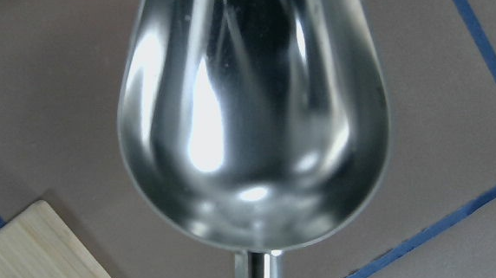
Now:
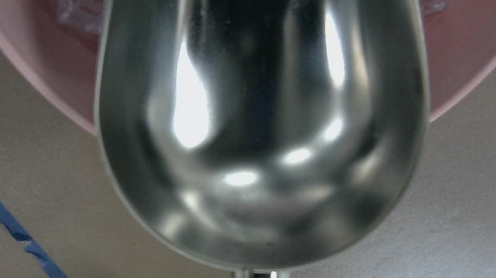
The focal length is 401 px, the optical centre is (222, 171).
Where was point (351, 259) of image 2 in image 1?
hidden
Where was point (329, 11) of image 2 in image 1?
out of view
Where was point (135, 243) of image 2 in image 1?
[32, 143]
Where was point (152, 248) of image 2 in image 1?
[48, 148]
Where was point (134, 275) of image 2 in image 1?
[35, 180]
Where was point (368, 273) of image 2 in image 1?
hidden
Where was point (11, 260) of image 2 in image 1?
out of view
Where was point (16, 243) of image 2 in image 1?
out of view
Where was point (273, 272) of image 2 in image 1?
on the gripper
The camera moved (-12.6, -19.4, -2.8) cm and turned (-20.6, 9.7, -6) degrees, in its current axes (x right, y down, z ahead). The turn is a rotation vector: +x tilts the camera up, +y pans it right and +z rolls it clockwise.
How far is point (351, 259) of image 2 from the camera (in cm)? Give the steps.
Match in image 1: hidden, so can't triangulate
Estimated depth ≈ 32.2 cm
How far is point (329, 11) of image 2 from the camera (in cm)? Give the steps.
Match in image 1: out of view, so can't triangulate
Estimated depth ≈ 13.1 cm
